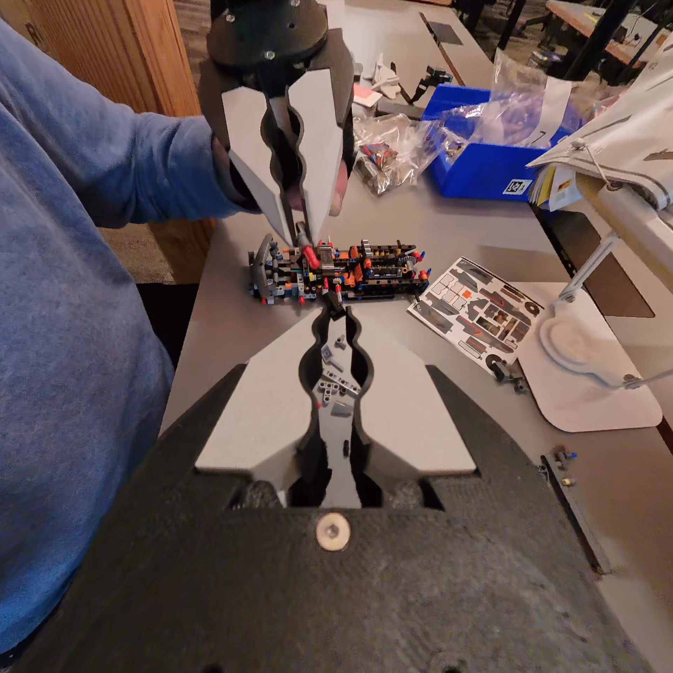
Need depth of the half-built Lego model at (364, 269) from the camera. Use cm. 38.3 centimetres
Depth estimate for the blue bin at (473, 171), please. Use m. 0.494 metres
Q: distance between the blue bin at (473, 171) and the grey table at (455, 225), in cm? 9.6 centimetres
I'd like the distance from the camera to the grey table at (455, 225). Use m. 0.506 metres
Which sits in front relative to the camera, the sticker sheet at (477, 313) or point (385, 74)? the sticker sheet at (477, 313)
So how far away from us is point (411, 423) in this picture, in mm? 74 millimetres
